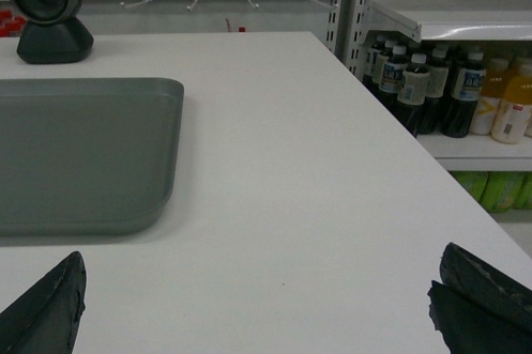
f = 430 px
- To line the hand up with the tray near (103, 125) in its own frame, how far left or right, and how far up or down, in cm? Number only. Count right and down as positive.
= [-13, 11]
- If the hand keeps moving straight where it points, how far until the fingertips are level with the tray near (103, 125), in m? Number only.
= 0.30
